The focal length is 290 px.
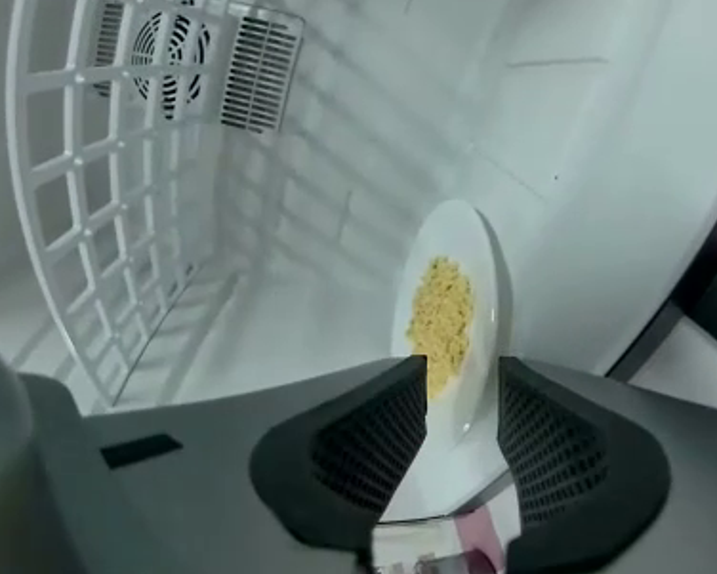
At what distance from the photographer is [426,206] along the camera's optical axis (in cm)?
25.1

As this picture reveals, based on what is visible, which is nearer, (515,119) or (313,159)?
(515,119)

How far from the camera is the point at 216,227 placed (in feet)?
0.932

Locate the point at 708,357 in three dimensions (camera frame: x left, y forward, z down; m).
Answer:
(-0.128, 0.060, 0.038)

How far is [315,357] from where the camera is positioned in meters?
0.248

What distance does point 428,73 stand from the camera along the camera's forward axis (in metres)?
0.182

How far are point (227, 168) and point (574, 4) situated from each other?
282 mm

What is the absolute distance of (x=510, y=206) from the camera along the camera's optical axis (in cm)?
12.1

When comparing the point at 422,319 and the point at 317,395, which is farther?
the point at 422,319

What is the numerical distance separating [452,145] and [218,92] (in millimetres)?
201

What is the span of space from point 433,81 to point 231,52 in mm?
166

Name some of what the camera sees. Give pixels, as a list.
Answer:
- white wire shelf (155, 184)
- round fan grille (174, 50)

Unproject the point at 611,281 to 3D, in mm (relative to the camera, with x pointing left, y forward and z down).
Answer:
(-77, 68, 2)

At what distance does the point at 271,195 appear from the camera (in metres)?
0.261

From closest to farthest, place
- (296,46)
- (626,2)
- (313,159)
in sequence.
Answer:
(626,2) → (296,46) → (313,159)

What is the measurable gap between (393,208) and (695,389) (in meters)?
0.247

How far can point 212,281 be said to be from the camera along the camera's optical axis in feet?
0.917

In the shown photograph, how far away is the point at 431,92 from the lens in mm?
191
